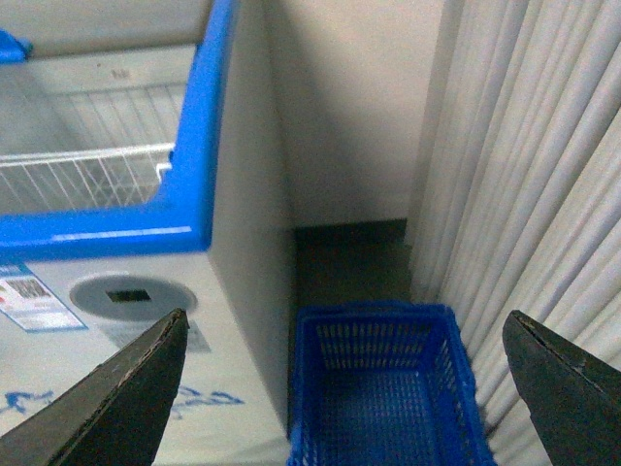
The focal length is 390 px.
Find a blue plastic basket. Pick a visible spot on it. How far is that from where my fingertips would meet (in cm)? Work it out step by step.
Where the fingertips would meet: at (341, 324), depth ≈ 10.0 cm
Blue plastic basket: at (384, 379), depth ≈ 89.7 cm
Forward = object depth - fingertip depth = 89.7 - 10.0 = 79.7 cm
Right of the fingertips ≈ 16.4 cm
Down from the fingertips ≈ 30.7 cm
Distance = √(forward² + right² + down²) = √(79.7² + 16.4² + 30.7²) = 87.0 cm
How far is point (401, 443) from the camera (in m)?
0.80
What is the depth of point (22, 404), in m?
0.58
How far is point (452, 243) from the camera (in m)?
0.77
